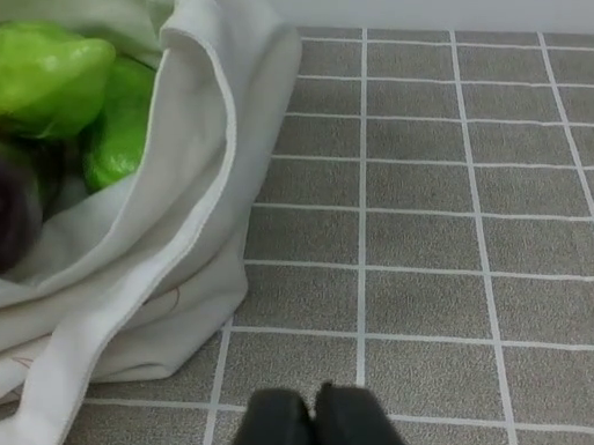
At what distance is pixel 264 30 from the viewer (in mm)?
385

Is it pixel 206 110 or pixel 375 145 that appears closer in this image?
pixel 206 110

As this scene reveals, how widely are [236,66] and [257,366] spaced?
0.104 m

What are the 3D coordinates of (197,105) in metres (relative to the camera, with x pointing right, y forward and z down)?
(-0.033, 0.344, -0.039)

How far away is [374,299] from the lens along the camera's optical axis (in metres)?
0.396

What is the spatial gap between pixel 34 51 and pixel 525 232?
0.680 ft

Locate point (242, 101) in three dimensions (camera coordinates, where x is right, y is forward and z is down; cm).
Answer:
(-1.8, 33.9, -4.0)

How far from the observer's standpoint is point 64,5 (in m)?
0.418

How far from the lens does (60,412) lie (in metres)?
0.320

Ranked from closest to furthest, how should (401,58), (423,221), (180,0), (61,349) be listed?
1. (61,349)
2. (180,0)
3. (423,221)
4. (401,58)

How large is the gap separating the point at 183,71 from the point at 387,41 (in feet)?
0.867

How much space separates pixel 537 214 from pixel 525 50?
163 millimetres

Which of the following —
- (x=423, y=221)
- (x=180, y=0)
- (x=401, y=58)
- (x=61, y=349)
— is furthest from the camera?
(x=401, y=58)

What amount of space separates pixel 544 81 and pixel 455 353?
0.222m

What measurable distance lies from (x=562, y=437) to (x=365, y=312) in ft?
0.281

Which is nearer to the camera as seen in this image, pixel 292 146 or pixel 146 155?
pixel 146 155

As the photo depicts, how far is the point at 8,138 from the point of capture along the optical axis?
38.4 centimetres

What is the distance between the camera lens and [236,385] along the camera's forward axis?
1.169 feet

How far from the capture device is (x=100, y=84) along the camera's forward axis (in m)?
0.364

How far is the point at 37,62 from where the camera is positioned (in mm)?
358

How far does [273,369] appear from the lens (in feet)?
1.192

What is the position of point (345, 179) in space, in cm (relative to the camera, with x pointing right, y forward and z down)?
(2.2, 46.6, -1.9)

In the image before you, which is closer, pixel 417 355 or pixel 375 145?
pixel 417 355
